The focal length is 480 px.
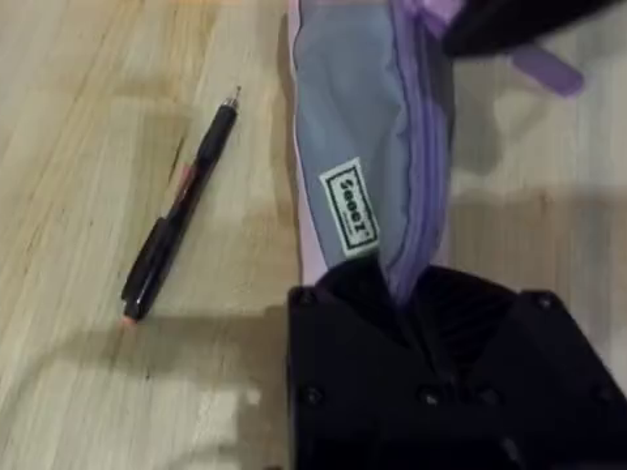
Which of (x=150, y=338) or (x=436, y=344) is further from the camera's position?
(x=150, y=338)

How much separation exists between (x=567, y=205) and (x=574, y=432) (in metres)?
0.21

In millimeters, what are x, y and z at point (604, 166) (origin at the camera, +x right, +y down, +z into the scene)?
(172, -41, 297)

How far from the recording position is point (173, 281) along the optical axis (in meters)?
0.24

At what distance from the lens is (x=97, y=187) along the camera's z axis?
0.25m

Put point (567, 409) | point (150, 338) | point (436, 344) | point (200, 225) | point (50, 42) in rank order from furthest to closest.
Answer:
point (50, 42) > point (200, 225) > point (150, 338) > point (436, 344) > point (567, 409)

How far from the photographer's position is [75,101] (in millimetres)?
266

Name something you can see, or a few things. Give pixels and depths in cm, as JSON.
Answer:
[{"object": "small white label", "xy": [349, 206], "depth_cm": 19.9}]

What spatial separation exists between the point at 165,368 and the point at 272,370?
5.2 cm

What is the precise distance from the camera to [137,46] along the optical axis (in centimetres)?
28.2

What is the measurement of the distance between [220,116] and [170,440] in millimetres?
170

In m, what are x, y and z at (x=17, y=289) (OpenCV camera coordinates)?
(-0.149, 0.027, 0.229)

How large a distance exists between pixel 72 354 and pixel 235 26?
0.697ft

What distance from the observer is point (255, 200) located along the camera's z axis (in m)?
0.26

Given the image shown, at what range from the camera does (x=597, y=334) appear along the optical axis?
0.26 meters

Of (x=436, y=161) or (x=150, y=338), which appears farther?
(x=150, y=338)

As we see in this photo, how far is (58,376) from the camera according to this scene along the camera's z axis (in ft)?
0.72

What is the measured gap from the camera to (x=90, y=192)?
0.25 metres
